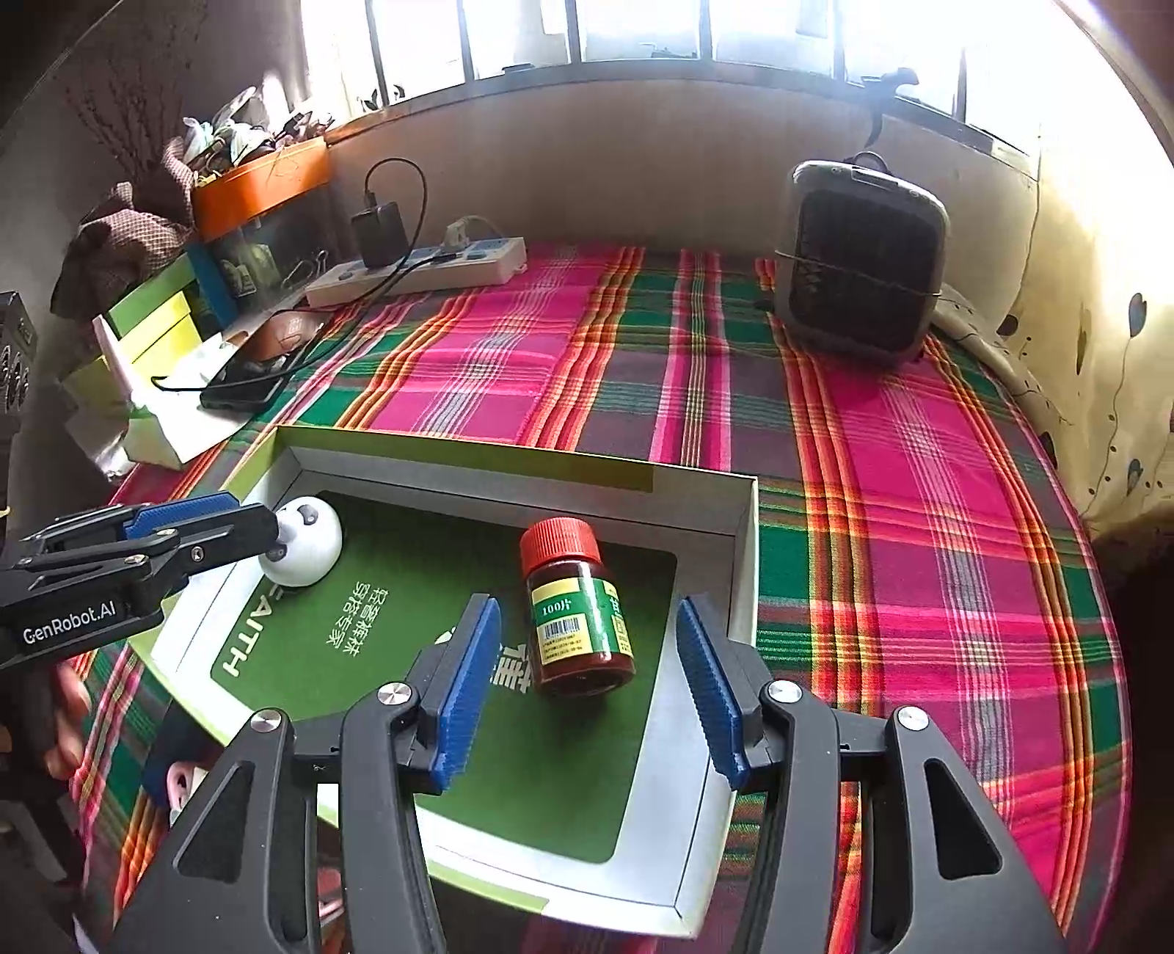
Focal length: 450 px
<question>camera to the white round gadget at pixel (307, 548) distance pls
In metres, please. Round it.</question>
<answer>0.17 metres.</answer>
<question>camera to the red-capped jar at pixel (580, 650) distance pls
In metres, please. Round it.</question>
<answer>0.12 metres.</answer>
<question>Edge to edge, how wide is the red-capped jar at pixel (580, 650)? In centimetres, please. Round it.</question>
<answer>3 centimetres.</answer>
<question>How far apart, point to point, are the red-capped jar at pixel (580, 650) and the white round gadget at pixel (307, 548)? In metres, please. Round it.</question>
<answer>0.13 metres.</answer>
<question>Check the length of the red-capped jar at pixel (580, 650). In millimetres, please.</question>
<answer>60 millimetres.</answer>
